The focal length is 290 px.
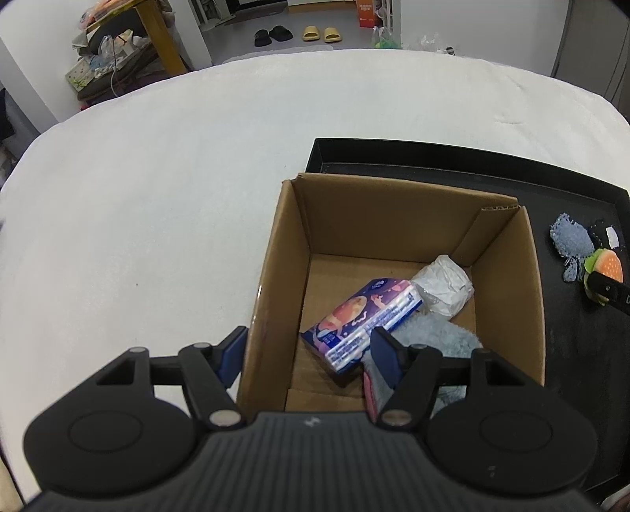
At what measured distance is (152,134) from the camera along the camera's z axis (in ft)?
1.357

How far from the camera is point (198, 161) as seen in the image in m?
0.350

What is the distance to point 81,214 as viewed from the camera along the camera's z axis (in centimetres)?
35.9

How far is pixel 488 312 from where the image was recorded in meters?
0.176

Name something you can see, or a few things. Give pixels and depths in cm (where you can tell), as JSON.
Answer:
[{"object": "white cloth-covered table", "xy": [157, 196], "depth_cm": 33.3}, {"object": "cluttered yellow stand", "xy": [161, 38], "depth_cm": 70.2}, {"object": "denim toy", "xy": [573, 236]}, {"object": "light blue fluffy cloth", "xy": [433, 335], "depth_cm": 14.9}, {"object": "cardboard box", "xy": [284, 252], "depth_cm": 16.5}, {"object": "purple tissue pack", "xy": [362, 322], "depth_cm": 16.8}]

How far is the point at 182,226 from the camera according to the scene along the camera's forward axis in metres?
0.301

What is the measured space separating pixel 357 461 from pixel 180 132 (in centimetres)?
47.5

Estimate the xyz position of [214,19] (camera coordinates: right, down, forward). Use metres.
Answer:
(-0.926, -2.339, 2.004)

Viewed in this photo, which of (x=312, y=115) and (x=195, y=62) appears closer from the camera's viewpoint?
(x=312, y=115)

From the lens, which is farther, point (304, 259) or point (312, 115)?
point (312, 115)

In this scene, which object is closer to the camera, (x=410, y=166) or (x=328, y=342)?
(x=328, y=342)

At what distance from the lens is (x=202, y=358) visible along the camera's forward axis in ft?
0.292

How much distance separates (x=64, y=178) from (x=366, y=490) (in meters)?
0.692

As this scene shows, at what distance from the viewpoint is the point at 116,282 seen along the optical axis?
28.3cm

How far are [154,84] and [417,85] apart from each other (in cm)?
57.7

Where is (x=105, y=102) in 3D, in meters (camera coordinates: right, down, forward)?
(-0.561, -0.435, 0.571)

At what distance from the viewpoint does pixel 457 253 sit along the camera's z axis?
0.198 meters

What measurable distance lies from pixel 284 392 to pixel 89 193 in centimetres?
44.6
